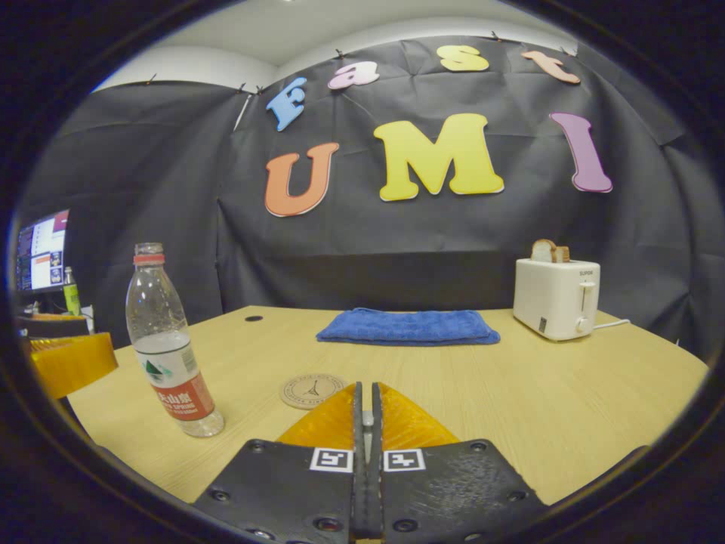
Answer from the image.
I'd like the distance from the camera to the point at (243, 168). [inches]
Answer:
Around 34.8 in.
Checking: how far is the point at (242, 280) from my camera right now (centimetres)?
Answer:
Around 94.0 cm.
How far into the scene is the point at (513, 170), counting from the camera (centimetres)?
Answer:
Around 53.5 cm.
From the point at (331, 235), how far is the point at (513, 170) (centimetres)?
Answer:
Around 60.0 cm.
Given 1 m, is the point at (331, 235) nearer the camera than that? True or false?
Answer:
True.
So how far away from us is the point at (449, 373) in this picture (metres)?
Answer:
Around 0.330 m.
